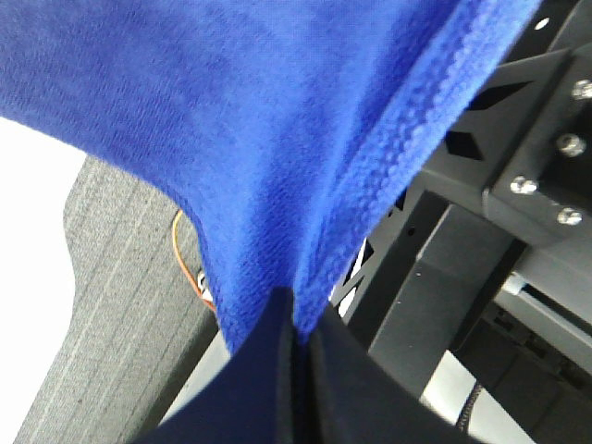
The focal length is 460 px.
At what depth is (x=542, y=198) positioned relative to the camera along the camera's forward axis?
8.52 inches

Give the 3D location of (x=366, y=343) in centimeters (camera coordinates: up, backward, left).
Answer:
(-9.3, -30.0, -4.7)

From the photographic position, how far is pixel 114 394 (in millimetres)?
1107

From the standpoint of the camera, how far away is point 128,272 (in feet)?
3.288

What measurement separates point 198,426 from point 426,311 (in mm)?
268

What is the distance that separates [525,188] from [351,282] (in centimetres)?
17.6

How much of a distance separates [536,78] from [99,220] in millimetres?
895

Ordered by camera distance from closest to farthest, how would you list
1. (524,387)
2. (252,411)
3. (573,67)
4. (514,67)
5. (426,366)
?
(252,411), (573,67), (514,67), (524,387), (426,366)

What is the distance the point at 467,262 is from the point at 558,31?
14.9cm

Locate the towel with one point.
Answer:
(232, 139)

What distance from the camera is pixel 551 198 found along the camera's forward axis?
0.212 metres

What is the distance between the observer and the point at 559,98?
0.664ft

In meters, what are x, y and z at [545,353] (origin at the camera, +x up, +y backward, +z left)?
(-0.112, -0.339, -0.185)

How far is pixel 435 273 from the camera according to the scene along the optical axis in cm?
30.4

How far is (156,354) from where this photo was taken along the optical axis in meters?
1.098

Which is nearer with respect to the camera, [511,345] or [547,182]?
[547,182]

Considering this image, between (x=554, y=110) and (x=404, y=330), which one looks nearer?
(x=554, y=110)

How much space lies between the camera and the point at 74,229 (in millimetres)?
934
